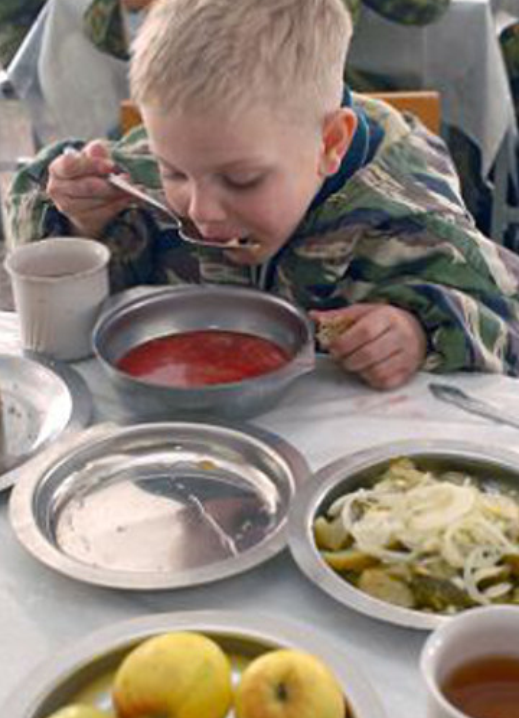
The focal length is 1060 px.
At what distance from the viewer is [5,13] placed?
3119 millimetres

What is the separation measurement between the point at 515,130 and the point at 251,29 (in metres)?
1.82

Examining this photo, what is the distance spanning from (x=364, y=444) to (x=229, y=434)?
12cm

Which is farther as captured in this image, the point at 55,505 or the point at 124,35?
the point at 124,35

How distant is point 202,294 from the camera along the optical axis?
3.65 feet

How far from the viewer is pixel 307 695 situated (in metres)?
0.56

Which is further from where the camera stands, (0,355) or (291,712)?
(0,355)

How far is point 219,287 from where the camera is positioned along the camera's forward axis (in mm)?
1114

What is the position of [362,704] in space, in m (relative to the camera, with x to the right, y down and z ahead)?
(0.06, 0.20, 0.59)

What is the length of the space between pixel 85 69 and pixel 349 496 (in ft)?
7.14

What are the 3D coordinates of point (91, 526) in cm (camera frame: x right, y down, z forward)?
(-13, 13, 81)

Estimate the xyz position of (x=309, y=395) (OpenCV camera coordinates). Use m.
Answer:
(0.05, 0.03, 0.98)

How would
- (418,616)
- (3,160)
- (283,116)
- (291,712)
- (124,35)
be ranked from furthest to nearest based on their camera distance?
(3,160)
(124,35)
(283,116)
(418,616)
(291,712)

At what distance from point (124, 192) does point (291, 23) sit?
293mm

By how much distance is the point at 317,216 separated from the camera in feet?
3.70

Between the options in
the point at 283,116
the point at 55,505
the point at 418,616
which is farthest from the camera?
the point at 283,116

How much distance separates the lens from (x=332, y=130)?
1.06 metres

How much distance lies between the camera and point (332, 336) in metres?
1.01

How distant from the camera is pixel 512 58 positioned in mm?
2697

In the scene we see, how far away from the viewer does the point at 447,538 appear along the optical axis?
0.71m

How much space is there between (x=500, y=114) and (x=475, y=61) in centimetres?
14

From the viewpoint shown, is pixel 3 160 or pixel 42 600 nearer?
pixel 42 600

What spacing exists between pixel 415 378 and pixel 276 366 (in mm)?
134
